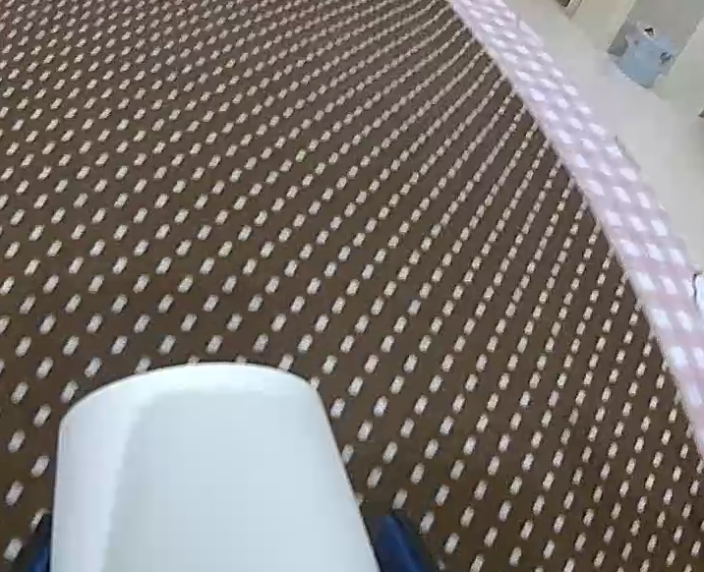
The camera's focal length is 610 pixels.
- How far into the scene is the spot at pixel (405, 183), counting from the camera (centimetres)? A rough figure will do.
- around 29cm
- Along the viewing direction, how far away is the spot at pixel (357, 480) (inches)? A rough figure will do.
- around 7in
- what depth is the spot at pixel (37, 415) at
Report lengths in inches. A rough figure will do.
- around 6in
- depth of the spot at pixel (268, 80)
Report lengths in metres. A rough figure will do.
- around 0.31m
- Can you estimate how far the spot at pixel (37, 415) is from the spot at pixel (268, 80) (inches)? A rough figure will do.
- around 8in
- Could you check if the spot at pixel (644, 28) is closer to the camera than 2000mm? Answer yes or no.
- no
